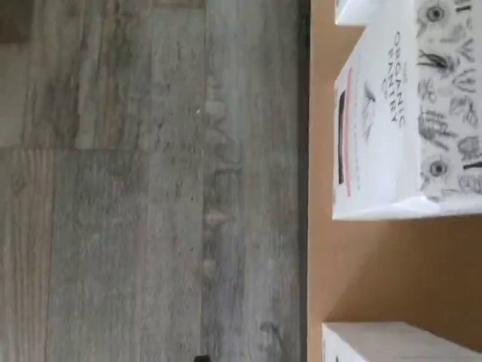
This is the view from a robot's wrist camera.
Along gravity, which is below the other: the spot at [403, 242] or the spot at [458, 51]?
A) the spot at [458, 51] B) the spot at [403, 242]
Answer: B
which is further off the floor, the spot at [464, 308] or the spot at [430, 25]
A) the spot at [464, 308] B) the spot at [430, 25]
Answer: B
